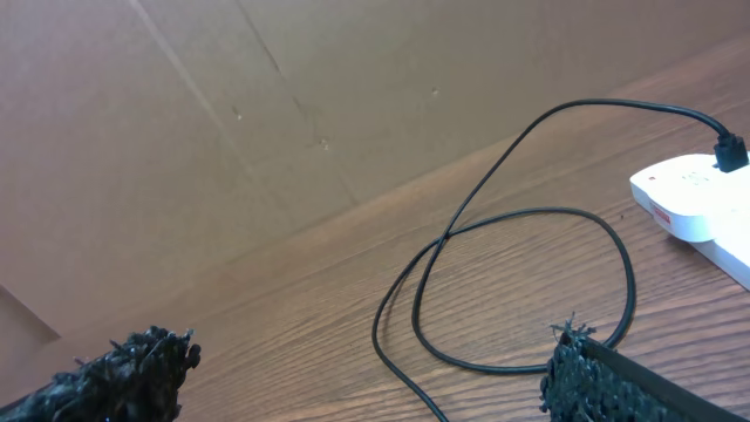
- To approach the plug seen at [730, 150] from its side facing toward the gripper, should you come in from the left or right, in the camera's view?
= left
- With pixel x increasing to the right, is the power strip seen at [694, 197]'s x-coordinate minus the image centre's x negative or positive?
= positive
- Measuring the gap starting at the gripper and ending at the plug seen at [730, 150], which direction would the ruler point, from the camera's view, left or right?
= right
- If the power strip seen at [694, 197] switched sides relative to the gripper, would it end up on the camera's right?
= no
